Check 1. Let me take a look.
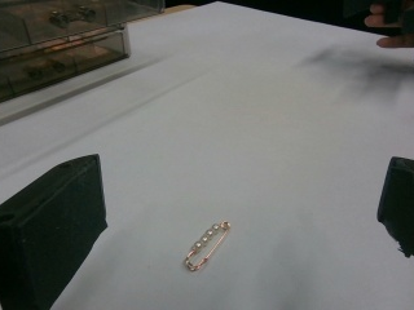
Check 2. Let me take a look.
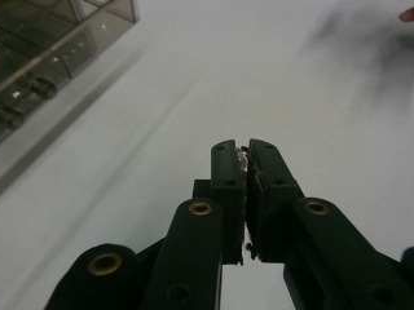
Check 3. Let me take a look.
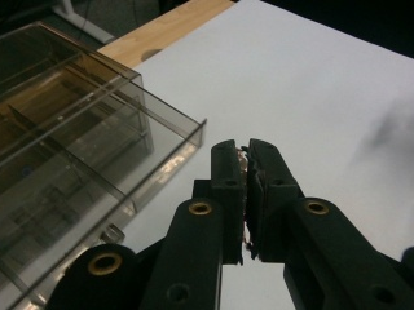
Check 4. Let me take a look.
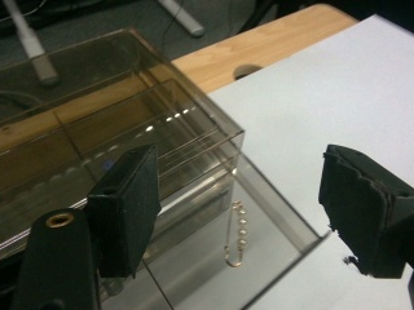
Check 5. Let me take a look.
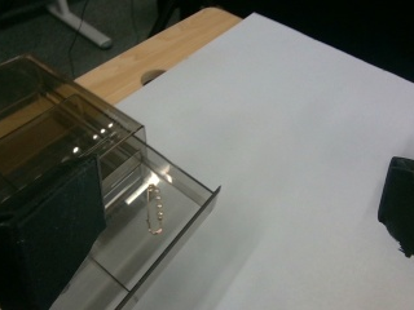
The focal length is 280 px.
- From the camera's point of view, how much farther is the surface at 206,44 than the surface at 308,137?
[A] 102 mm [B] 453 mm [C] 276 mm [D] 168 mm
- A
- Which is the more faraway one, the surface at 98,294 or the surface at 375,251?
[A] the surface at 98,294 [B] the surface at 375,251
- B
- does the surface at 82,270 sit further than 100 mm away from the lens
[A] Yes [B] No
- A
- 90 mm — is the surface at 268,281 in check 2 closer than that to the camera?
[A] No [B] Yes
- A
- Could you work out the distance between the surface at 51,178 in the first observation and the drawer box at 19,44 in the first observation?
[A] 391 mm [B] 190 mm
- B
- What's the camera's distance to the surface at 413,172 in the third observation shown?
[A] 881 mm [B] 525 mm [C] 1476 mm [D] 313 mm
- D
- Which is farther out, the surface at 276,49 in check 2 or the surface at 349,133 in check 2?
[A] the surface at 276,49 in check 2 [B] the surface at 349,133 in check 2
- A
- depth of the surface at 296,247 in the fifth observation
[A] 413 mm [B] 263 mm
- B
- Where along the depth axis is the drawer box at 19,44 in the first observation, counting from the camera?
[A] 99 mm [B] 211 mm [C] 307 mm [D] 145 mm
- B
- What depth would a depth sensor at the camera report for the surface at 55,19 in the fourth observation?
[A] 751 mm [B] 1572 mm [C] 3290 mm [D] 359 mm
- B
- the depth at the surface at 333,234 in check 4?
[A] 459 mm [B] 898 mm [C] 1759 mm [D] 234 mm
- D
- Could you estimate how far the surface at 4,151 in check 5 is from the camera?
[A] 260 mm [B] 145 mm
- A
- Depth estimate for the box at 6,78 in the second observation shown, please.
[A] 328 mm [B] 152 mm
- B
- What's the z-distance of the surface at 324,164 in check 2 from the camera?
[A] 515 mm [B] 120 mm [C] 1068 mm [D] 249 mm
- D
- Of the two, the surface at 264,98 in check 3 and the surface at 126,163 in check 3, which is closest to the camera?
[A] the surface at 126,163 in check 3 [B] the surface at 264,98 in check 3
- A
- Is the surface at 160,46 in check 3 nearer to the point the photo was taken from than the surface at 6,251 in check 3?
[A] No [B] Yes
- A
